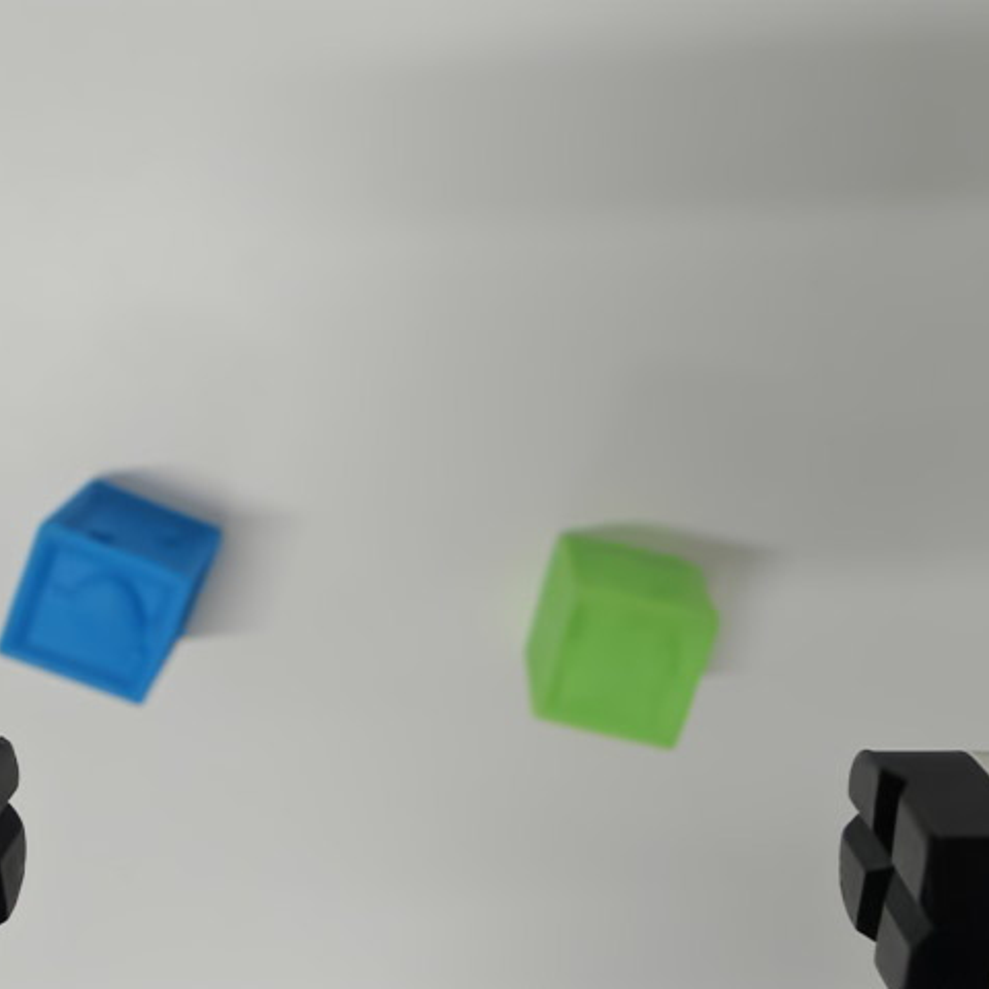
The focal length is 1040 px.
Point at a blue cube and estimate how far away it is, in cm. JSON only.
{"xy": [120, 565], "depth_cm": 36.4}
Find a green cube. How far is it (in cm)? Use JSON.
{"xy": [625, 629], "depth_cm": 37.1}
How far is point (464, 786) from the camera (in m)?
0.450
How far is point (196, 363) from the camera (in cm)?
39.3
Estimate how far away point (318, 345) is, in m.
0.390
